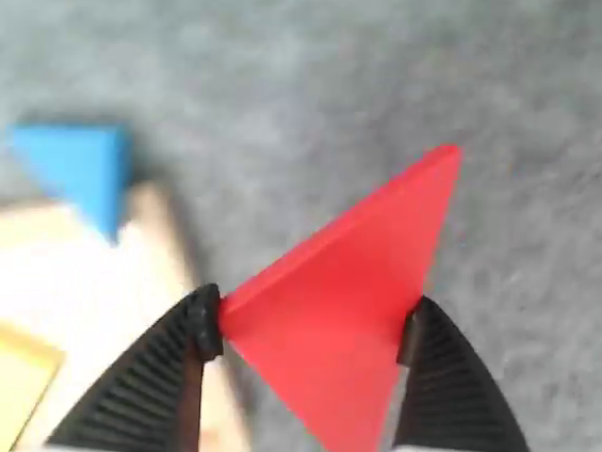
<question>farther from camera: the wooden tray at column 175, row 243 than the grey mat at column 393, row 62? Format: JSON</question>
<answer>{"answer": true}</answer>
